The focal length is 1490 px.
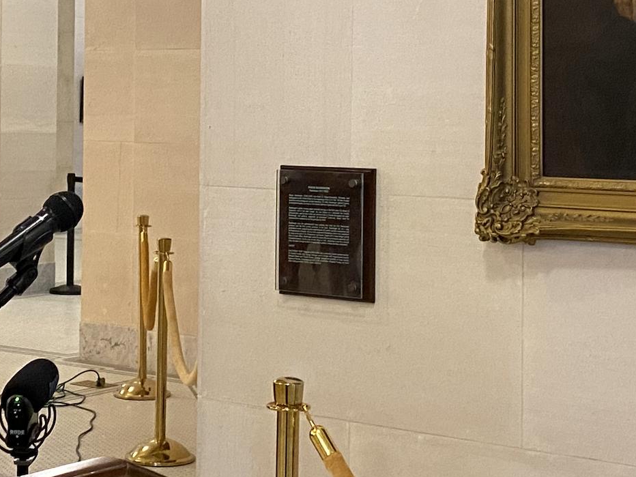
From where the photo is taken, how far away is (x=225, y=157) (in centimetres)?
471

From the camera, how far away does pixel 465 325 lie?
4.36m

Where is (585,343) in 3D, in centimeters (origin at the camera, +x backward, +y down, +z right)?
(-419, 28, 73)

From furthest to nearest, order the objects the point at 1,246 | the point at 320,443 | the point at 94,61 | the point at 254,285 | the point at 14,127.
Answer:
1. the point at 14,127
2. the point at 94,61
3. the point at 254,285
4. the point at 320,443
5. the point at 1,246

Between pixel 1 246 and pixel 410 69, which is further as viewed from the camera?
pixel 410 69

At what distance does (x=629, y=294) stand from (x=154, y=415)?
5185 millimetres

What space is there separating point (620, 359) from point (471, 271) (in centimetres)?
48

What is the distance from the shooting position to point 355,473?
460 cm

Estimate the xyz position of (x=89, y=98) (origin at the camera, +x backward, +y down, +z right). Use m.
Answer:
(-10.86, -1.03, -1.69)

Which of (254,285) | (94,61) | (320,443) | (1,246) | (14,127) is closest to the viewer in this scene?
(1,246)

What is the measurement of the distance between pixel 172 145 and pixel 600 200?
6.65m

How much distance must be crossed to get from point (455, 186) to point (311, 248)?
501 millimetres

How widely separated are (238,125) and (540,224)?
1.04 metres

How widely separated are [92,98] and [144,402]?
2.58m

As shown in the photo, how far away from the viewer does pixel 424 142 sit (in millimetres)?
4360

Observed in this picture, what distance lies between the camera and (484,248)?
14.1 feet

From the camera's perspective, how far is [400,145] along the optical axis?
14.4ft

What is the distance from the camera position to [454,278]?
172 inches

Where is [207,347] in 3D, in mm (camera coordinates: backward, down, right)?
(-4810, 349, -356)

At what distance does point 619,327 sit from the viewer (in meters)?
4.15

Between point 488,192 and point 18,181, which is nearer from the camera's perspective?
point 488,192

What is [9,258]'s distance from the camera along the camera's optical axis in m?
2.48
